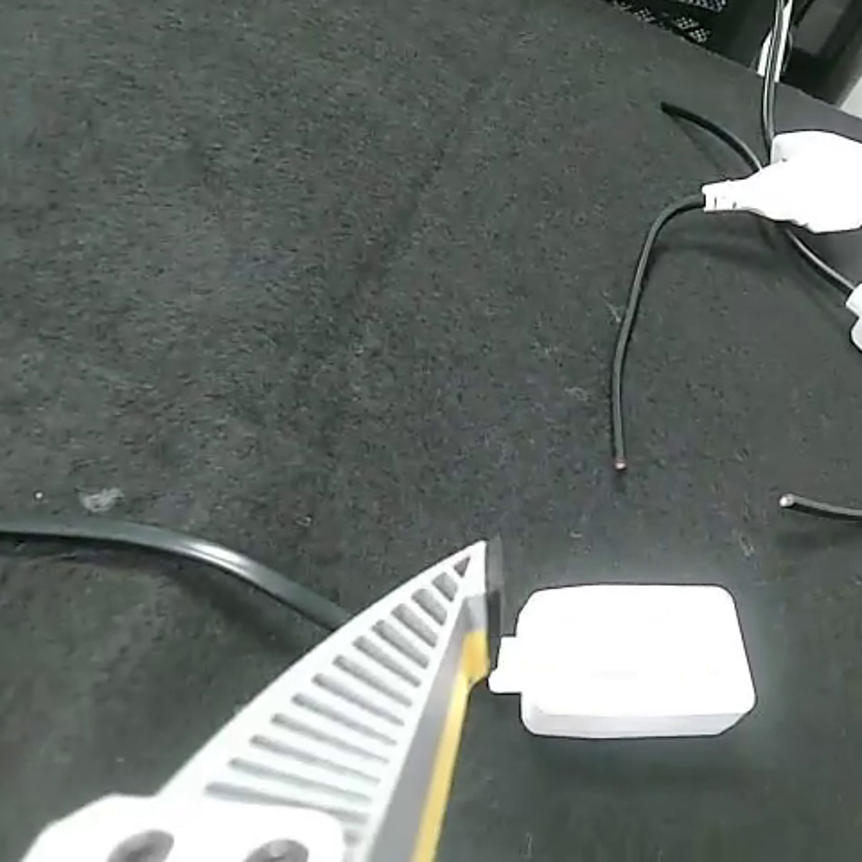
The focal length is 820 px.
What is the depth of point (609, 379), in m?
0.248
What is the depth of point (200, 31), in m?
0.277
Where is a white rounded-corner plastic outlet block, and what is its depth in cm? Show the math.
Pixel: (604, 659)
Opposite edges: (622, 586), (622, 737)
Span in the image = 737 - 586 = 151 px
True span ≈ 3.3 cm
Depth = focal length × true span / span in the image = 820 × 3.3 / 151 = 17.9 cm
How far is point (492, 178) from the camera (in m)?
0.281
